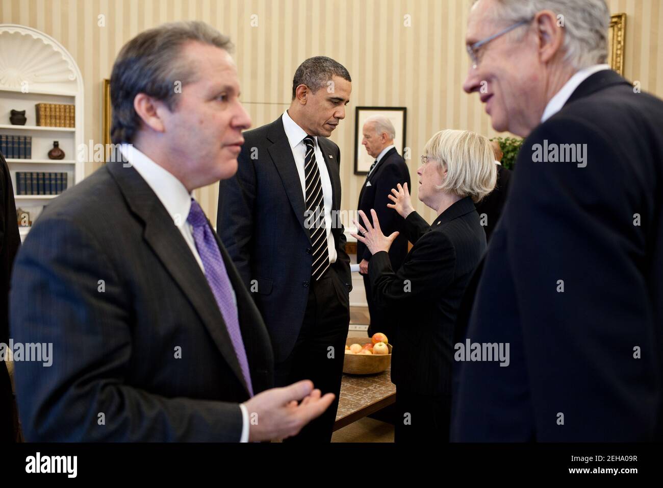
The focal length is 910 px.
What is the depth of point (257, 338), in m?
1.993
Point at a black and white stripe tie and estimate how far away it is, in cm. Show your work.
Pixel: (315, 212)
Edges: (309, 136), (320, 278)
Apparent span = sqrt((320 - 309)^2 + (278 - 136)^2) = 142 px
Real span: about 44.7 cm
Depth = focal length * real span / apparent span = 910 * 44.7 / 142 = 286.5 cm
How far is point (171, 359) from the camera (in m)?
1.756
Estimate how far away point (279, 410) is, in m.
1.755
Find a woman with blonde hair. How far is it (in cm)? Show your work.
Pixel: (430, 276)
Edges: (408, 441), (451, 130)
Apparent span = sqrt((451 - 408)^2 + (441 - 130)^2) = 314 px
Real span: about 88.1 cm
Depth = focal length * real span / apparent span = 910 * 88.1 / 314 = 255.3 cm
